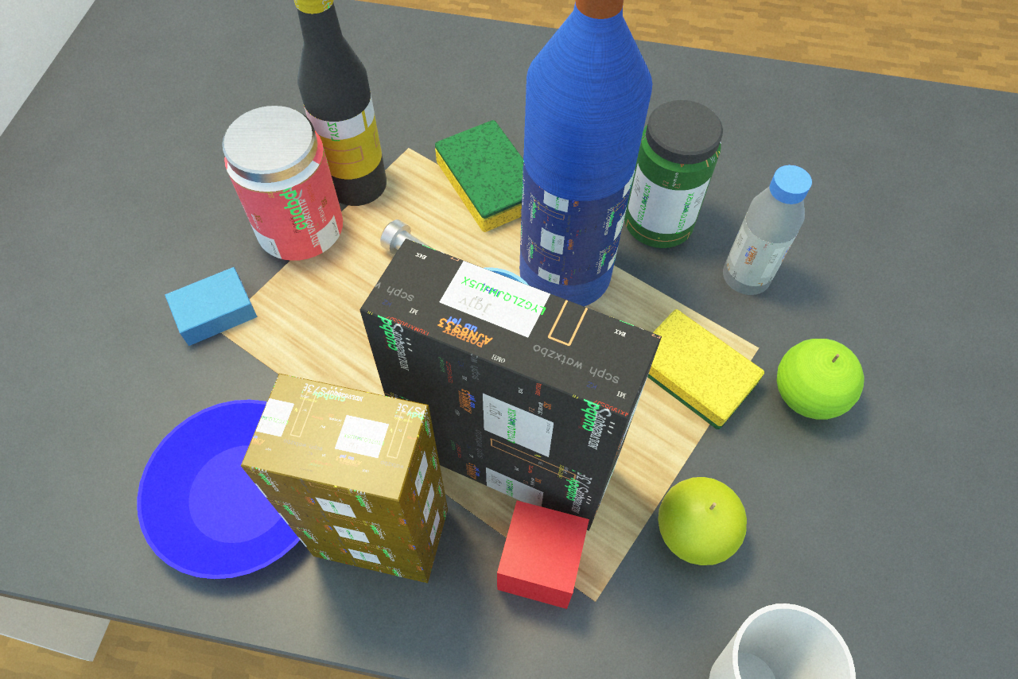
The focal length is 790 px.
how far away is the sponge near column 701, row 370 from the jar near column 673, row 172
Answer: 0.170 meters
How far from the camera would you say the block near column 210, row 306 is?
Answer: 0.702 meters
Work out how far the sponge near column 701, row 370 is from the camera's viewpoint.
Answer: 0.675 meters
